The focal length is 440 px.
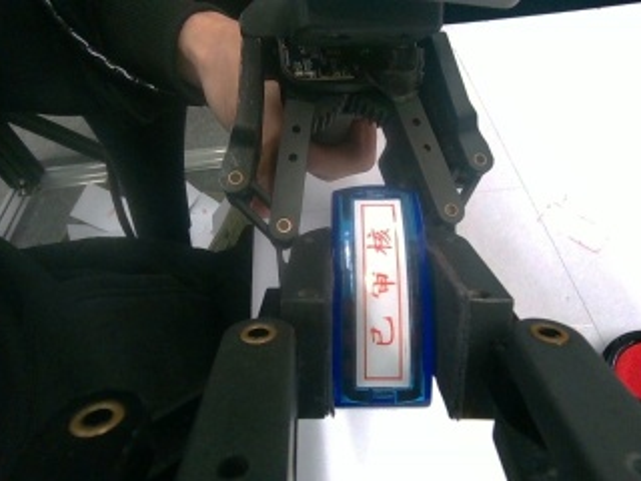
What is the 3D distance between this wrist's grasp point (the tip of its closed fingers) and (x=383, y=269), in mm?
23

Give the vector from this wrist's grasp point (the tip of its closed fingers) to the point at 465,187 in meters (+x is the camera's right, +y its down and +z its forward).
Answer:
(0.043, -0.027, 0.056)

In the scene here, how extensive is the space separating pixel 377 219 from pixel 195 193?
1.16 metres

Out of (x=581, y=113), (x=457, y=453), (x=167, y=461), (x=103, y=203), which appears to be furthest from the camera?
(x=103, y=203)

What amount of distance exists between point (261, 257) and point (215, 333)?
0.189ft

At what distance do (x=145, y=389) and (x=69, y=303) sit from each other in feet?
0.26

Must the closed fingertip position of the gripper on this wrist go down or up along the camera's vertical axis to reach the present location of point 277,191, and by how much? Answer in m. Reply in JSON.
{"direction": "up", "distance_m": 0.024}

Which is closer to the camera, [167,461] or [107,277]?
[167,461]

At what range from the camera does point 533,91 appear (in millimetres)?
379

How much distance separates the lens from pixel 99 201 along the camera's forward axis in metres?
1.15

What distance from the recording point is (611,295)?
25.4 centimetres

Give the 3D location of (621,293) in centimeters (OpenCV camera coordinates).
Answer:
(18.2, 3.2, 25.4)

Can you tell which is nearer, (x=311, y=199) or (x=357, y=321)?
(x=357, y=321)

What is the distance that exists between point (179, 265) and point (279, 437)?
13.19 inches

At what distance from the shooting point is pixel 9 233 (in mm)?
1296

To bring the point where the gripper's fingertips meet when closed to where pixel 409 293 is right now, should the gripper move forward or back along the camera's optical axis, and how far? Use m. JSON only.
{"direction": "back", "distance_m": 0.024}

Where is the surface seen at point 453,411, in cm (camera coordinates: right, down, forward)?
(2.5, 3.2, 7.9)

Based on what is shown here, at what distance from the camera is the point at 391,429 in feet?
0.73

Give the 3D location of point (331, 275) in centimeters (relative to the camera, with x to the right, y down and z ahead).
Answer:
(0.2, 0.7, 8.6)

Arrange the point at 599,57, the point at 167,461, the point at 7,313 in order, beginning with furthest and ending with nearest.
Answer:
the point at 599,57
the point at 7,313
the point at 167,461

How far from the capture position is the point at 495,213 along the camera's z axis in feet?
0.99

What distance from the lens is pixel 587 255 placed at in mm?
272

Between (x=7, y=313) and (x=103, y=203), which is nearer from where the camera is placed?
(x=7, y=313)

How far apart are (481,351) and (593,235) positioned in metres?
0.26

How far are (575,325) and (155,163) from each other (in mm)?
385

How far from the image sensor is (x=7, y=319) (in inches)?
10.48

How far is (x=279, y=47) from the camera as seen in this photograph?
0.16m
